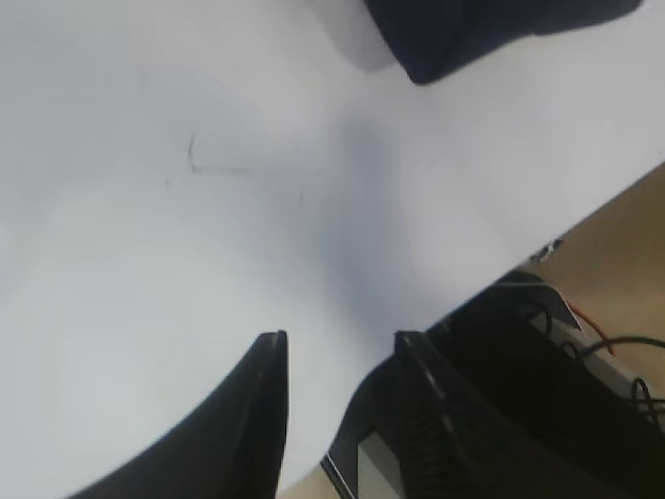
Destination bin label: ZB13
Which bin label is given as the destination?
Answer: Bin ZB13
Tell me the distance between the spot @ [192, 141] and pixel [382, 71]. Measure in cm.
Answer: 12.3 centimetres
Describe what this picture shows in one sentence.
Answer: A gripper's two dark fingers reach over a mostly bare white surface with a small mark on it, with a dark object at the top and black items and cables beyond the edge at the lower right.
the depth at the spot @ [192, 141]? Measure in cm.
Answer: 30.1 centimetres
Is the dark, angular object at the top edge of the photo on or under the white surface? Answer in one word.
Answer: On
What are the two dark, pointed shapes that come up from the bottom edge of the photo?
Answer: They are the fingers of the gripper that the camera is mounted on.
